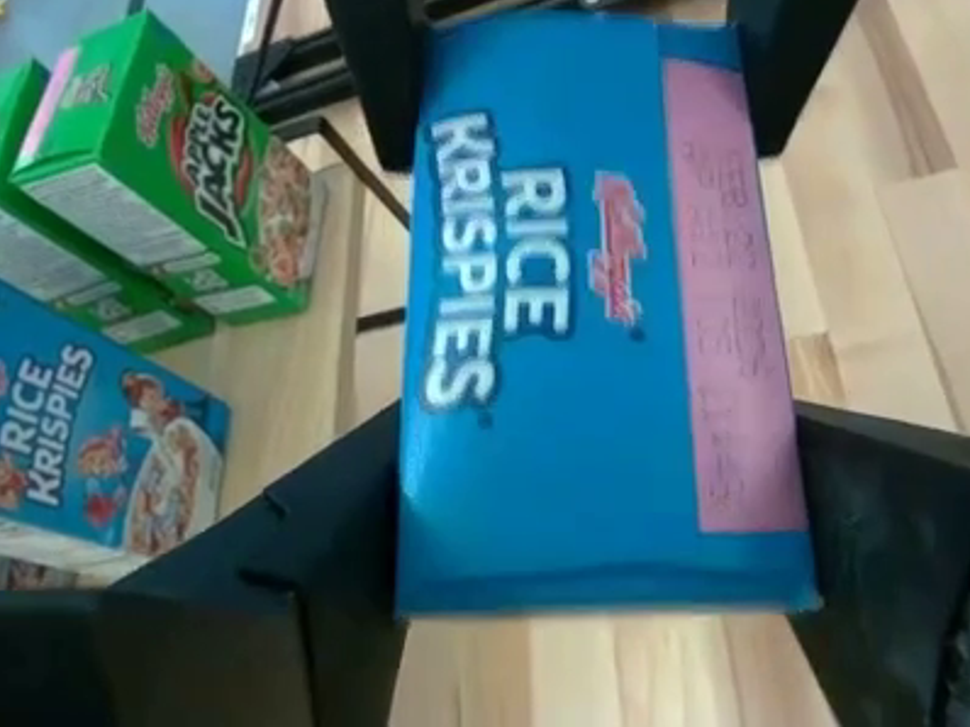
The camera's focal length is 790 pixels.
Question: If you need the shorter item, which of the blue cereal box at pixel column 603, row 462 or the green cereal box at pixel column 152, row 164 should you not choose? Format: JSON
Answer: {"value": "the green cereal box"}

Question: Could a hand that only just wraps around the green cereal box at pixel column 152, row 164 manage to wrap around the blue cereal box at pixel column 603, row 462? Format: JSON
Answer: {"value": "yes"}

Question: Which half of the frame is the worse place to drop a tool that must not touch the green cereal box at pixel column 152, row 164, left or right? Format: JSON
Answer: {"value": "left"}

